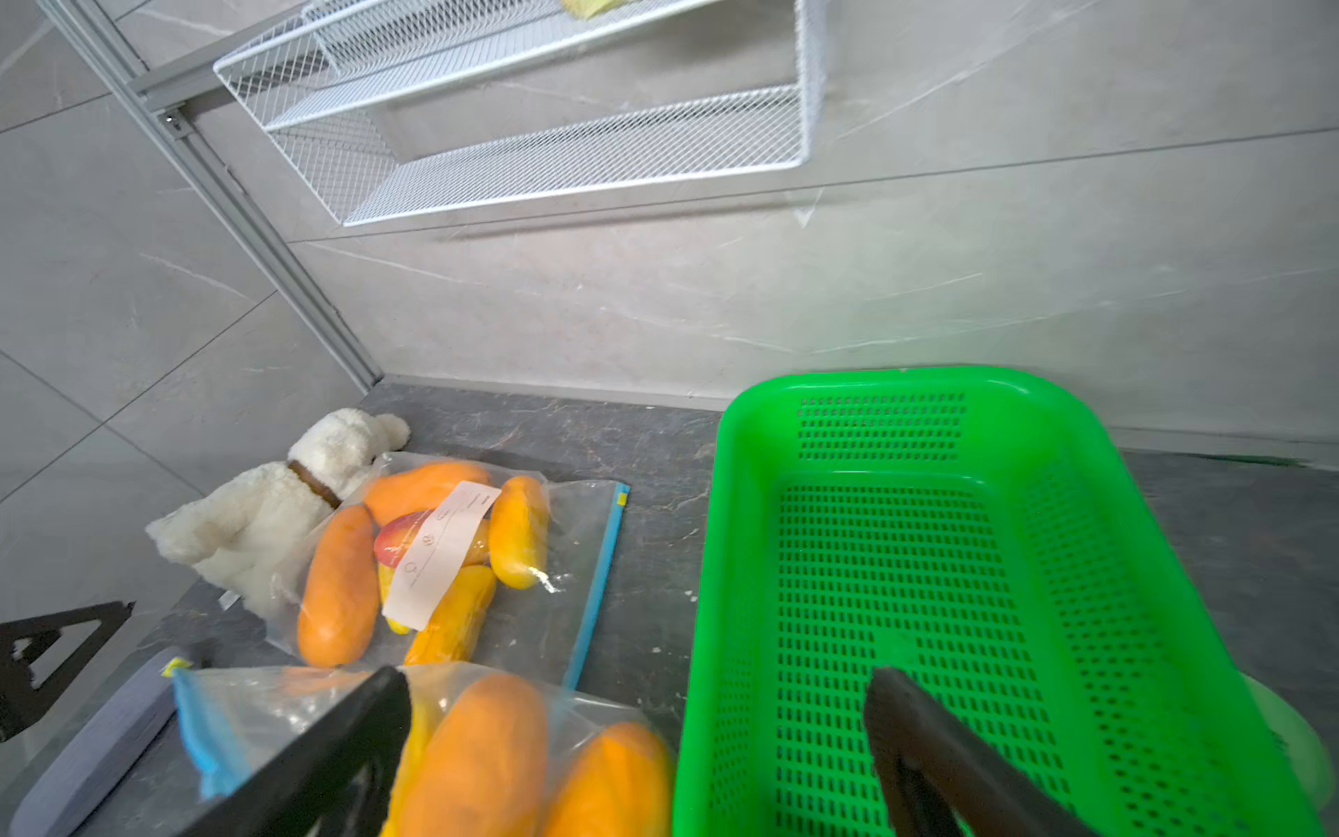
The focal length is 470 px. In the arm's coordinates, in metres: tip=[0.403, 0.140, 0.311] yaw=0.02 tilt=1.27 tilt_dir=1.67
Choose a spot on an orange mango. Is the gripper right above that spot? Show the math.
Orange mango: pixel (478, 754)
Where the gripper would land: below the picture
Gap right in the picture ≈ -0.127 m
Gap up in the picture ≈ 0.028 m
Picture right, in the arm's axes = (cos(yaw), sin(yaw)) = (cos(0.02), sin(0.02)) = (1.000, 0.020)
Picture up, in the arm's axes = (-sin(yaw), cos(yaw)) = (-0.020, 1.000)
Move = gap right × picture right + gap up × picture up = -0.127 × (1.000, 0.020) + 0.028 × (-0.020, 1.000) = (-0.128, 0.025) m
Goal = tip + move = (0.403, 0.140) + (-0.128, 0.025) = (0.275, 0.165) m
Length of the move = √((-0.128)² + 0.025²) = 0.130 m
Lined up (within 0.02 m)? 0.130 ≥ 0.02, so no
